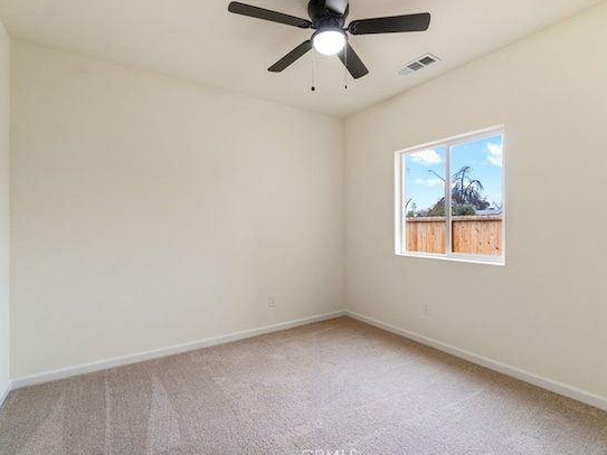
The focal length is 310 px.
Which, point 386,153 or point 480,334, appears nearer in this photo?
point 480,334

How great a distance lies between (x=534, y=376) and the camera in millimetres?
2281

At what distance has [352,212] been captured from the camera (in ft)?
13.5

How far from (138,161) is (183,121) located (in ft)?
1.92

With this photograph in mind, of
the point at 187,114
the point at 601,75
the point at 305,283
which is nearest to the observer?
the point at 601,75

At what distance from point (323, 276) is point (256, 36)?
8.94 ft

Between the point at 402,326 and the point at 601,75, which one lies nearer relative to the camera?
the point at 601,75

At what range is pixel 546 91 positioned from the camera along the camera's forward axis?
7.26 feet

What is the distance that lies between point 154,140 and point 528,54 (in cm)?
320

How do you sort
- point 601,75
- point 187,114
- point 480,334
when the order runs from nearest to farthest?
point 601,75 < point 480,334 < point 187,114

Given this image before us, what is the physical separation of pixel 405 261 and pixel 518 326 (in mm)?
1219

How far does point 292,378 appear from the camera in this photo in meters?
2.54

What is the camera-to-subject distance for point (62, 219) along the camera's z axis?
264 cm

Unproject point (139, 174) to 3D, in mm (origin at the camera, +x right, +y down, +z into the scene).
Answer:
(-1469, -472, 2924)

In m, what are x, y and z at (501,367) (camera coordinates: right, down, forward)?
(1.63, 1.15, 2.49)

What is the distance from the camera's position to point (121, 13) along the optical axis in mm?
2208

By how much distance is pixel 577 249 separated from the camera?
2074mm

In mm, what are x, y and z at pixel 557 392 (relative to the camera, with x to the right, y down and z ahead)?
(1823, 1187, 2156)

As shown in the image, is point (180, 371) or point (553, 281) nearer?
point (553, 281)

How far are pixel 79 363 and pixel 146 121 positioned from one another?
2.14 m

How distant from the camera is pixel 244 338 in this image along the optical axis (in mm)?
3434

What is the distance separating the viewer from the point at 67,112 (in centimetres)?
266

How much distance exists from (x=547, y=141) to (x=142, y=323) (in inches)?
144
